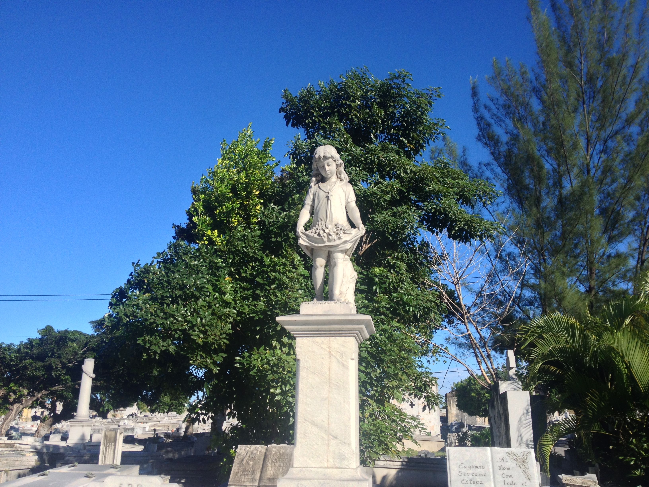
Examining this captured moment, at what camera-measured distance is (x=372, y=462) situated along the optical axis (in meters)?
11.5

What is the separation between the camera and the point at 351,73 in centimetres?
1464

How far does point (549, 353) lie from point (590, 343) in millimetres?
823

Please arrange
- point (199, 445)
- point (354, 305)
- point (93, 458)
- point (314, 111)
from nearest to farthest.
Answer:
point (354, 305), point (314, 111), point (93, 458), point (199, 445)

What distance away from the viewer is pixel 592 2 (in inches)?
643

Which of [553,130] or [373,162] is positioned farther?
[553,130]

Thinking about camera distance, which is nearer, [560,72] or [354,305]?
[354,305]

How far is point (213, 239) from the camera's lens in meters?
13.1

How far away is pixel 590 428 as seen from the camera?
8.86 metres

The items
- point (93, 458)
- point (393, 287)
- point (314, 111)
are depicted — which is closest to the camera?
point (393, 287)

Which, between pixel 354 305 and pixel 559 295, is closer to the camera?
pixel 354 305

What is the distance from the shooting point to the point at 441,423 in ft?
196

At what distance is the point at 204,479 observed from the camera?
15.4 m

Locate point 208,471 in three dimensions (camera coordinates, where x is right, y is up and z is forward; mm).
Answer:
(-3712, -7282, 16266)

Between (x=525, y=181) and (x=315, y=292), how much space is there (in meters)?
11.9

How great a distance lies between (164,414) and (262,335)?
184ft

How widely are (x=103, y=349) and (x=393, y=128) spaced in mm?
12026

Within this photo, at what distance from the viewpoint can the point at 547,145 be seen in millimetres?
16031

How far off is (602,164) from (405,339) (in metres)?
8.95

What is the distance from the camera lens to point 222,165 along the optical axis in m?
13.8

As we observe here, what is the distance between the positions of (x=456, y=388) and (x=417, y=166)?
127 ft

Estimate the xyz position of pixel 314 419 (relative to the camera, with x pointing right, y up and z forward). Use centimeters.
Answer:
(-11, -195, 566)

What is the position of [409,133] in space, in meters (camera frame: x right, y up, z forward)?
(2.46, 3.15, 14.68)
